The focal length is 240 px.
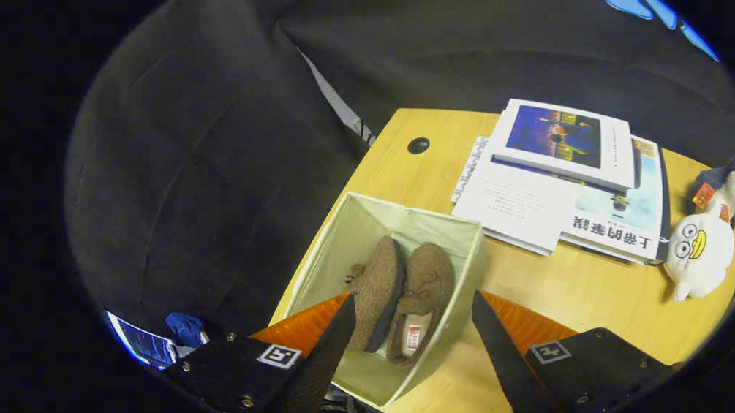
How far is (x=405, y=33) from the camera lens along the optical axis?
42.8cm

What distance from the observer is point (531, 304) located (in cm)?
27.1

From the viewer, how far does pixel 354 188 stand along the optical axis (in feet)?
1.983

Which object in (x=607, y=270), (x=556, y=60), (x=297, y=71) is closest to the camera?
(x=607, y=270)

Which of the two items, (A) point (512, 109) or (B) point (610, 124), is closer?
(B) point (610, 124)

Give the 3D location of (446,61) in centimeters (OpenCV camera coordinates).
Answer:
(16.7, -40.0, 45.0)

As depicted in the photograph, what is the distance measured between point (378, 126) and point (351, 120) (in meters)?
0.144

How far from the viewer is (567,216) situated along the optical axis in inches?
9.54

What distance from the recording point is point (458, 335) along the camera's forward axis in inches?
12.12

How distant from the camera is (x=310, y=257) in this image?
0.994 feet

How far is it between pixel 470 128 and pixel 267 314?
1137 mm

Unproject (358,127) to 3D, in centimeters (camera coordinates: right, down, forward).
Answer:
(-5.1, -40.7, 103.6)

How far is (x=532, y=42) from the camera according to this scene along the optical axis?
27.6cm

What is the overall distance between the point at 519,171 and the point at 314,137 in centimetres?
72.3

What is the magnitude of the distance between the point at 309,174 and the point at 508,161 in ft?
2.368

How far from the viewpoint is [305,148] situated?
836 millimetres

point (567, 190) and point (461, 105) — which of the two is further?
point (461, 105)
